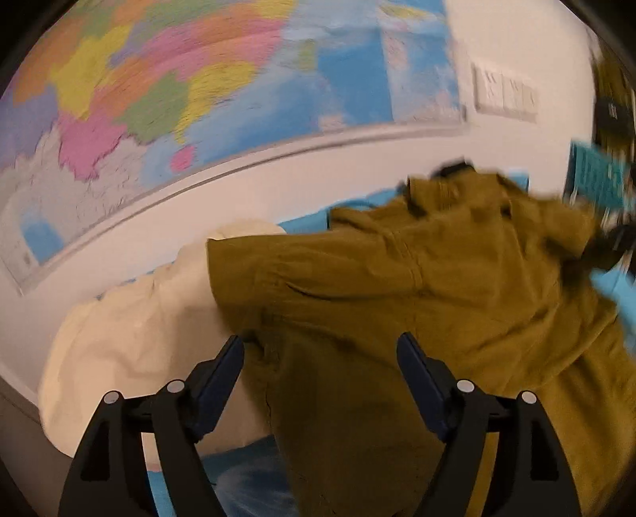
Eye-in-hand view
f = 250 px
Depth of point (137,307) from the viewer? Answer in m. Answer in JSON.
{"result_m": 0.204}
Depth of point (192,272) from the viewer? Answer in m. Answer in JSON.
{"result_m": 0.207}
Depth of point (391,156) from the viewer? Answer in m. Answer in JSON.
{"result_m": 0.317}
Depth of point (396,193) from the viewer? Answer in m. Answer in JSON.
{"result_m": 0.347}
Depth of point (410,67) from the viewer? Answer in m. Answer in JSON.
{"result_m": 0.240}
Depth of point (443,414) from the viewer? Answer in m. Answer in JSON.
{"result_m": 0.057}
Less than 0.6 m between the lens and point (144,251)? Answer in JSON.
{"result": true}
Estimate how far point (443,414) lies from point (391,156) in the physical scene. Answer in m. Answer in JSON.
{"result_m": 0.339}
